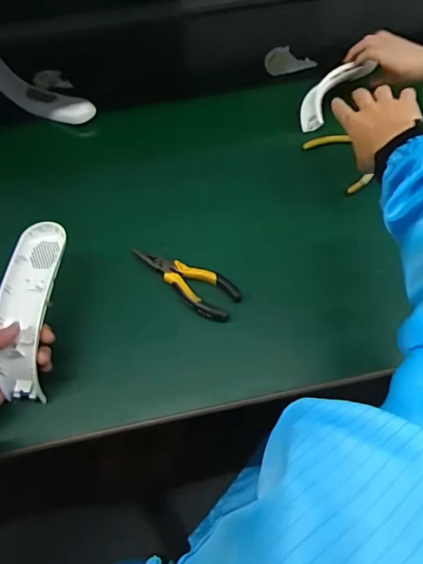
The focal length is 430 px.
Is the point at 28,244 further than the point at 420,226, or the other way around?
the point at 28,244

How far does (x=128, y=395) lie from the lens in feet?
1.551

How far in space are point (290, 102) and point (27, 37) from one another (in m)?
0.580

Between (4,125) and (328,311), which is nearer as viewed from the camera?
(328,311)

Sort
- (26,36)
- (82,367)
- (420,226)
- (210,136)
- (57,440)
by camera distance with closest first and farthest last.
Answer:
1. (420,226)
2. (57,440)
3. (82,367)
4. (210,136)
5. (26,36)

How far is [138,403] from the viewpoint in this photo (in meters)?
0.466

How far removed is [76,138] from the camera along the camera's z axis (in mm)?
718

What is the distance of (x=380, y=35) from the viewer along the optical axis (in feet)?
2.172

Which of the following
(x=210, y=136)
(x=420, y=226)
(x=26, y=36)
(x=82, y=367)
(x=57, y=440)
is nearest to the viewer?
(x=420, y=226)

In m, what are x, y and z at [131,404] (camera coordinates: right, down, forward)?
(-0.087, 0.133, 0.466)

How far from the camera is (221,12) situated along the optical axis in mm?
900

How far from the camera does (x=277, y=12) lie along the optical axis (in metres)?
0.910

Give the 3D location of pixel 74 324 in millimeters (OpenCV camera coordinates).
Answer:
(-166, 51, 517)

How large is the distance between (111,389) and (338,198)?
0.395 m

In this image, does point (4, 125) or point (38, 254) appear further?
point (4, 125)

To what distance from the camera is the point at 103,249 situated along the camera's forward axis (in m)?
0.575

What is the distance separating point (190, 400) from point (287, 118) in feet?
1.553

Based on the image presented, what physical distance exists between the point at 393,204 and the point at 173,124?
1.491ft

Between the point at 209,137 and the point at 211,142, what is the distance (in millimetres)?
13

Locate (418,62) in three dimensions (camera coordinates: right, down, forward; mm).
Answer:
(304, -323, 623)

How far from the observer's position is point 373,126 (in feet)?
1.606

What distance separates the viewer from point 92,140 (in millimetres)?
711

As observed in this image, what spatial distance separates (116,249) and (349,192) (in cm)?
33.3
